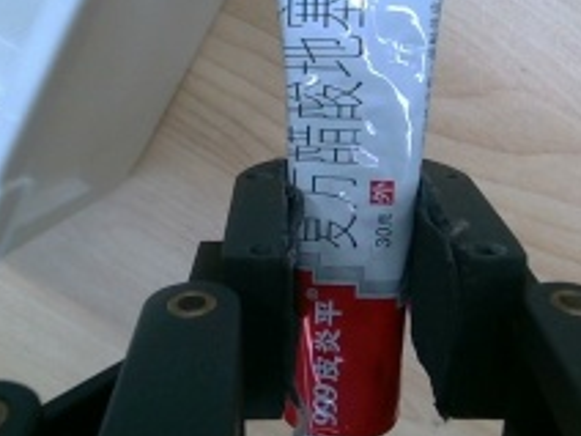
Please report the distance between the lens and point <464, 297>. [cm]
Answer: about 8 cm
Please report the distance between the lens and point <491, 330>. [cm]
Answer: about 8 cm
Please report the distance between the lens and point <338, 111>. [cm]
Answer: about 9 cm
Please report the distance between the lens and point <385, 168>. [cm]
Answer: about 9 cm
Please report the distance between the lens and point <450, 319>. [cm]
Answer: about 8 cm
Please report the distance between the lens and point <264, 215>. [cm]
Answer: about 9 cm
